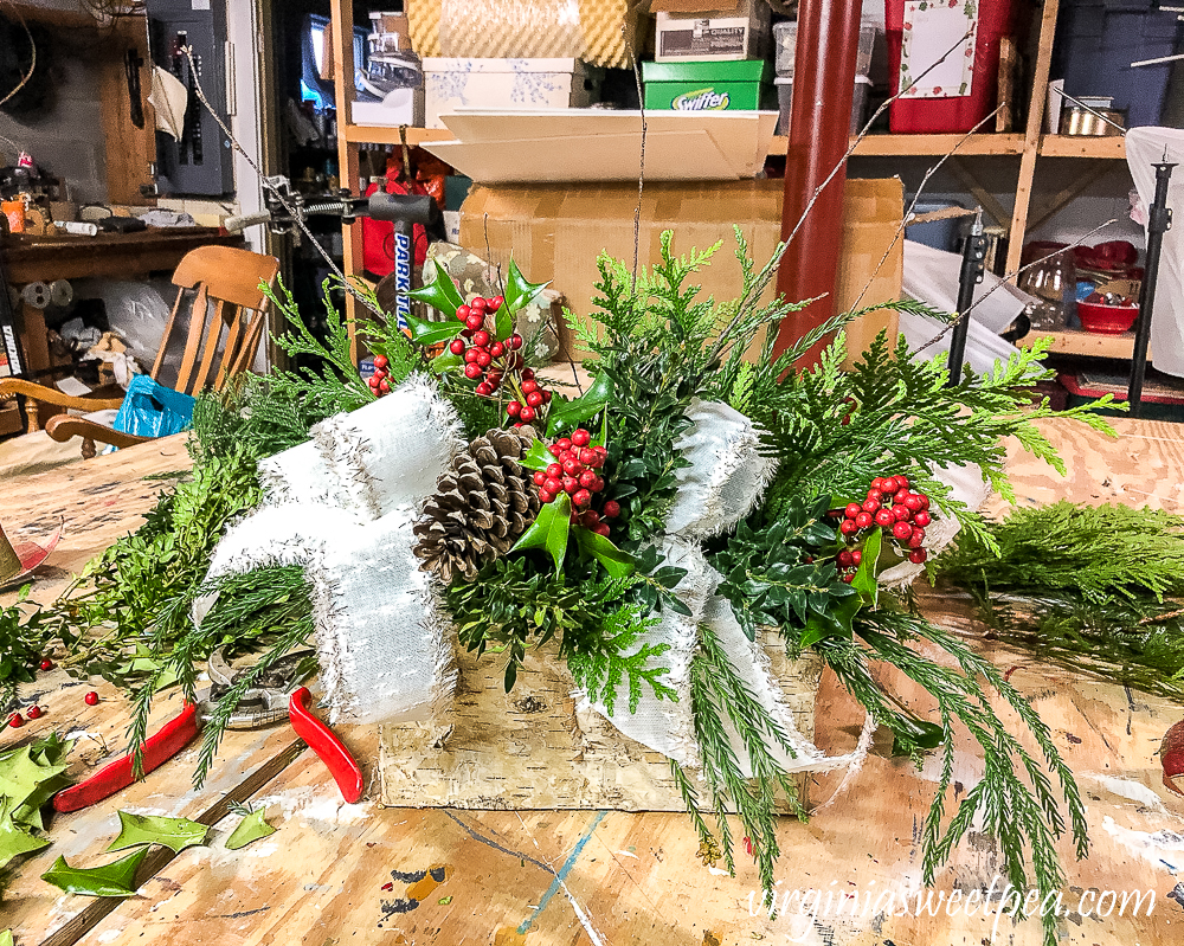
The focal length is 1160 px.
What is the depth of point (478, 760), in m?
0.759
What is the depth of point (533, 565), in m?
0.705
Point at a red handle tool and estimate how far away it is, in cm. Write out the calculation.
Location: (123, 766)
Endpoints: (55, 810), (199, 719)
Size in the image = sqrt((199 - 55)**2 + (810 - 719)**2) = 170 px
True size ~ 11.4 cm
Distance from the camera = focal length * true size / size in the image = 1160 * 11.4 / 170 = 77.8 cm
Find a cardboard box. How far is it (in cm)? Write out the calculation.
Location: (695, 220)
Endpoints: (461, 224), (901, 249)
Size in the image = sqrt((901 - 461)**2 + (249 - 224)**2) = 441 px
True size ~ 50.8 cm
Distance from the camera = focal length * true size / size in the image = 1160 * 50.8 / 441 = 133.6 cm
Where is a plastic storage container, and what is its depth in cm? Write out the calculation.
Location: (791, 47)
Endpoints: (773, 47), (874, 47)
Size in the image = 874 - 773 = 101 px
True size ~ 19.9 cm
Distance from the camera = focal length * true size / size in the image = 1160 * 19.9 / 101 = 228.6 cm
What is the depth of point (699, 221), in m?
1.291
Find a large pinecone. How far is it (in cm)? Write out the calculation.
Location: (478, 506)
Endpoints: (436, 574), (527, 428)
Size in the image = sqrt((527 - 436)**2 + (574 - 428)**2) = 172 px
True size ~ 10.2 cm
Distance from the camera = focal length * true size / size in the image = 1160 * 10.2 / 172 = 68.8 cm
